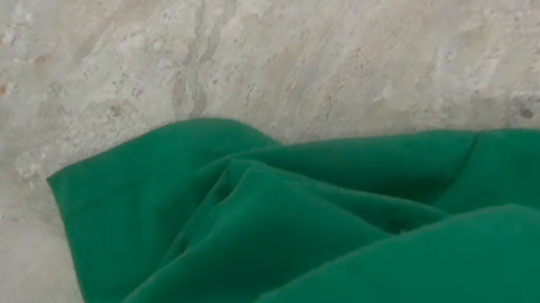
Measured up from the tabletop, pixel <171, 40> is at 0.0 centimetres.
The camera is 22.3 centimetres above the tabletop.
